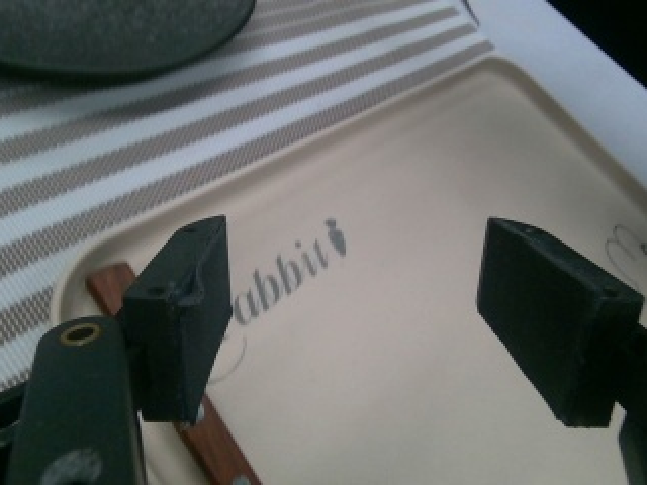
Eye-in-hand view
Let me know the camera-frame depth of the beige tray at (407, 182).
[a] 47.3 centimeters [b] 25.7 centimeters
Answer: b
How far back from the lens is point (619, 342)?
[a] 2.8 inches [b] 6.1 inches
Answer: a
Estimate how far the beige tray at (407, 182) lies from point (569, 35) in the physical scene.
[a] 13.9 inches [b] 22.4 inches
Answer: a
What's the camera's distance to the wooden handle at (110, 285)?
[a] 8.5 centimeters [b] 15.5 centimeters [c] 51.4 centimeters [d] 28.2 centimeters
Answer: b
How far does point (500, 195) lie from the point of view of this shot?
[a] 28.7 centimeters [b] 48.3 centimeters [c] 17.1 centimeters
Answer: a
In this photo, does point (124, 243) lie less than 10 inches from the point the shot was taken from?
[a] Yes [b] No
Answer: a
